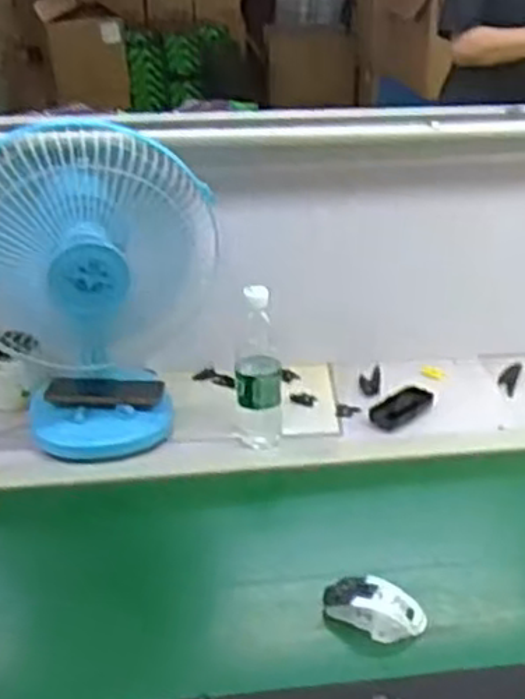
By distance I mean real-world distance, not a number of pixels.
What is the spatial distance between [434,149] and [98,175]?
25.35 inches

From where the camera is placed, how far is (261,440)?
4.173 feet

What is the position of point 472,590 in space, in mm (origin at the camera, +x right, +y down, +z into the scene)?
(242, 279, 1015)

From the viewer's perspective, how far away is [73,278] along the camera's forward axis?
3.656 feet

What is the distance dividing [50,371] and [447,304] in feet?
2.529

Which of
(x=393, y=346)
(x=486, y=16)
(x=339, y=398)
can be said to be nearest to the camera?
(x=339, y=398)

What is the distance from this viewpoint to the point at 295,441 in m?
1.273

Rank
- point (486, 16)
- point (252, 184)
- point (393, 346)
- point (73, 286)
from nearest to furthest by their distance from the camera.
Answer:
1. point (73, 286)
2. point (252, 184)
3. point (393, 346)
4. point (486, 16)

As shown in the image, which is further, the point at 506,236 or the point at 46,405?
the point at 506,236

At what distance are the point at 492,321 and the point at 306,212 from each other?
41.6 cm

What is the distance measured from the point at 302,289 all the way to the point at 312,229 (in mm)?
111

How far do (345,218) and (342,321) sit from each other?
0.636 feet

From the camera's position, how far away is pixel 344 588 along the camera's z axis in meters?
1.004

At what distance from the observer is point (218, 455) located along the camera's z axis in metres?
1.301

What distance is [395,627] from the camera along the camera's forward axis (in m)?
0.946

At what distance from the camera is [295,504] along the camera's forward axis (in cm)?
148.5

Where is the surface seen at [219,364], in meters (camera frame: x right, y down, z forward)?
(-0.069, 0.026, 1.488)

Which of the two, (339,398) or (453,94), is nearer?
(339,398)

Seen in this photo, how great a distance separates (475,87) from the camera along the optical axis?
2.169 meters

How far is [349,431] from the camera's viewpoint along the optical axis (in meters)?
1.311

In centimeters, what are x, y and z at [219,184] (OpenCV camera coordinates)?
(-6.8, -26.7, 151.2)

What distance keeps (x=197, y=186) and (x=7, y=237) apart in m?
0.243
